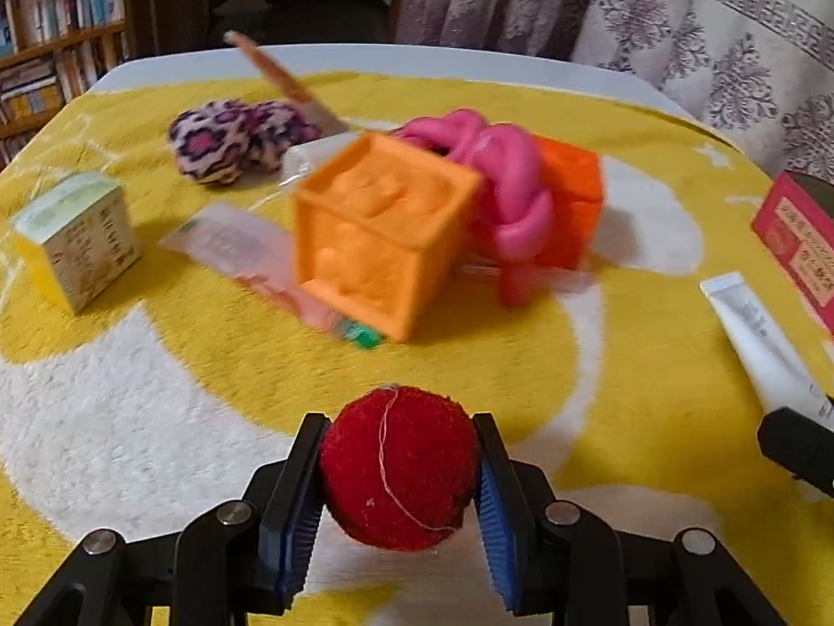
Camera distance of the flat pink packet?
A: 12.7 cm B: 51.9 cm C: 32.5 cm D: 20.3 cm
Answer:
D
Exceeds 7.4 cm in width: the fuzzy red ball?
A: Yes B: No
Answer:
B
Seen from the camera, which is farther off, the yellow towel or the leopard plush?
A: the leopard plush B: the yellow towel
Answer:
A
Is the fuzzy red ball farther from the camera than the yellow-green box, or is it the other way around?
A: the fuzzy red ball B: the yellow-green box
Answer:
B
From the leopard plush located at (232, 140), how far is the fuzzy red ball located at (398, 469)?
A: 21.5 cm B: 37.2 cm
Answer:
A
